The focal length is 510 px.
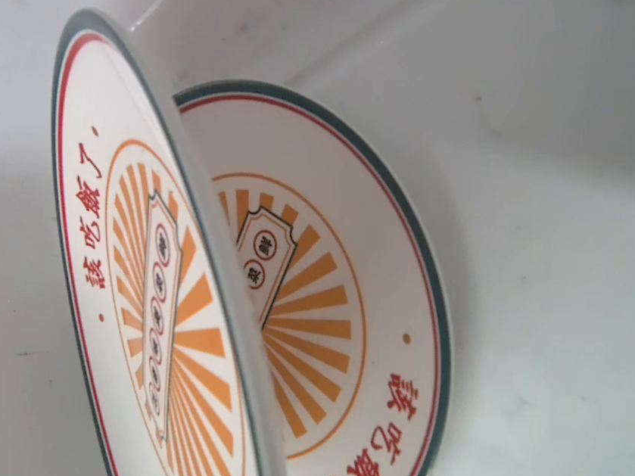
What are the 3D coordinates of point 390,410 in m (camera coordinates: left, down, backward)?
(-0.025, 0.056, -0.176)

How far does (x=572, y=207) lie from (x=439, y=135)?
0.044 metres

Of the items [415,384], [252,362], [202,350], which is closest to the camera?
[252,362]

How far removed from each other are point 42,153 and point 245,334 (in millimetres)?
216

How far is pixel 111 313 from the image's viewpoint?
172 mm

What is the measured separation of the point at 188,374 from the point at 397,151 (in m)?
0.097

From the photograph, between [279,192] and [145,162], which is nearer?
[145,162]

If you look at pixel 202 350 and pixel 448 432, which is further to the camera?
pixel 448 432

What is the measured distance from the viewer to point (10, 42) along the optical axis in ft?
0.599

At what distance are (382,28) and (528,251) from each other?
3.27 inches

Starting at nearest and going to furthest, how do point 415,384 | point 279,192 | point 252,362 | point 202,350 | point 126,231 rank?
point 252,362 → point 202,350 → point 126,231 → point 415,384 → point 279,192

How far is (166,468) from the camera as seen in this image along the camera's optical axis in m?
0.154

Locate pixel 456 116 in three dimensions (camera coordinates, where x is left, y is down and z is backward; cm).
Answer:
(-4.3, -3.5, -16.5)

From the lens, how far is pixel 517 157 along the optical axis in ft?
0.516

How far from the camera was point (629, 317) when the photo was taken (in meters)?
0.146

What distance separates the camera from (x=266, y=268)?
20.0cm

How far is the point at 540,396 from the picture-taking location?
0.159 m

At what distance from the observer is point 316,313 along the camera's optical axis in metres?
0.191

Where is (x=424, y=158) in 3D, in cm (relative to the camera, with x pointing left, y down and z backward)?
(-3.5, -2.4, -17.1)

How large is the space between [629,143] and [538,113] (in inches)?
0.96

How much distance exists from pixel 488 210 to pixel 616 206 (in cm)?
3.3

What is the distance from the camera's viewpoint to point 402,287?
0.173m
